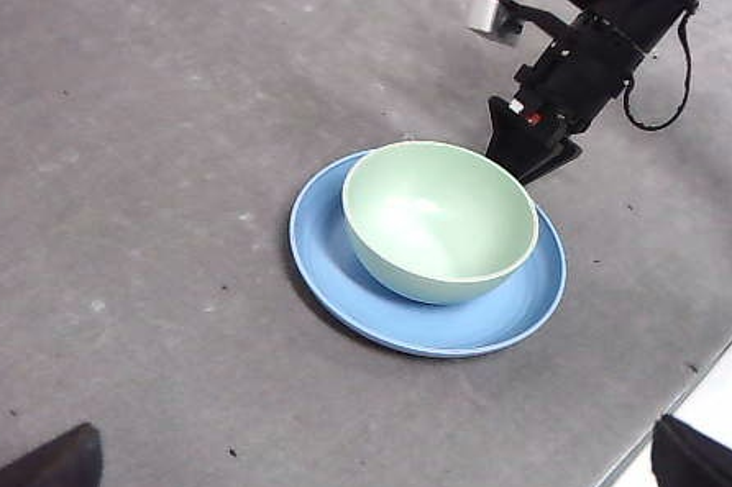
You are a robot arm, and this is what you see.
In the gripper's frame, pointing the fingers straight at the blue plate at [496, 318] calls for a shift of 3.1 inches to the right and 5.8 inches down.
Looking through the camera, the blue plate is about 20.3 inches away.
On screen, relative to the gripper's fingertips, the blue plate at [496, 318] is higher.
